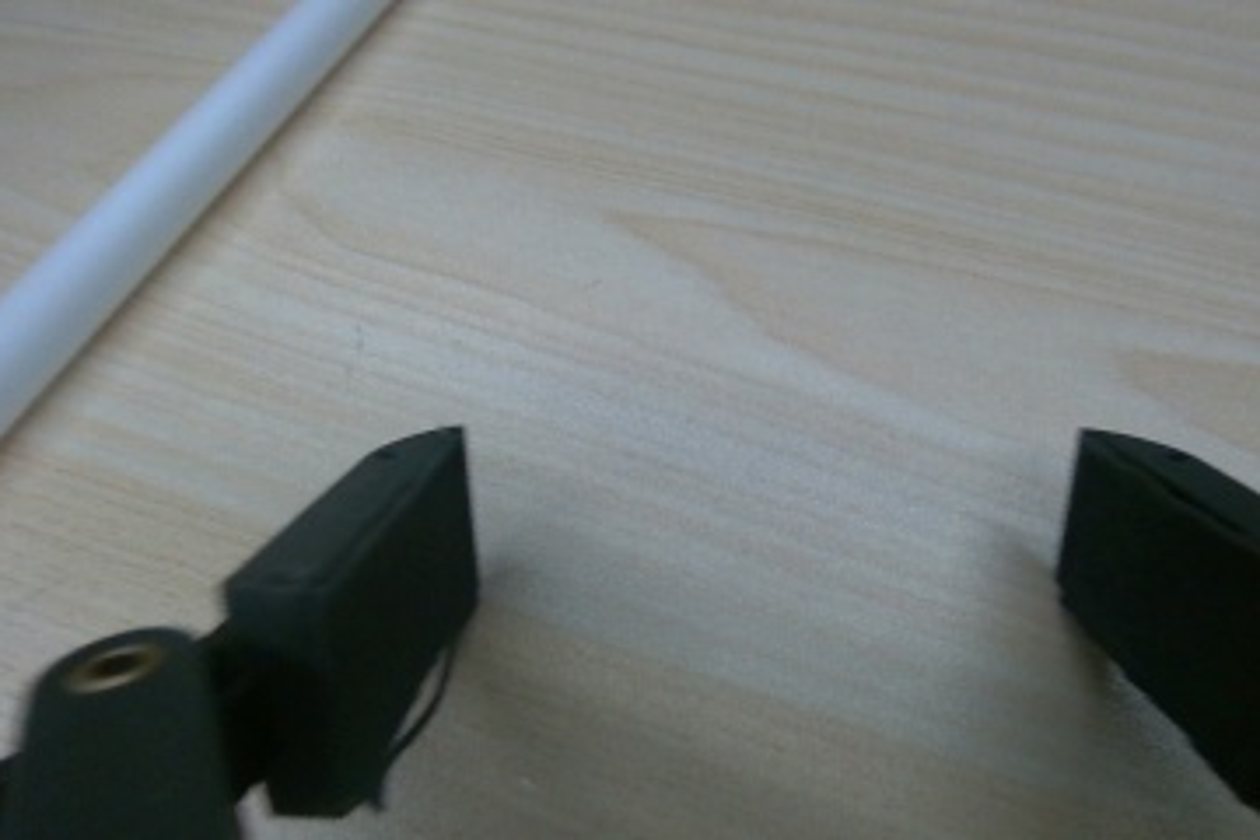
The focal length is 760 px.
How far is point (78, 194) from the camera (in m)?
0.14
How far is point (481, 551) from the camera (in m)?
0.10
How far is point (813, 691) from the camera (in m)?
0.10
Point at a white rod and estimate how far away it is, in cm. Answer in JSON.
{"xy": [36, 323], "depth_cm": 11.6}
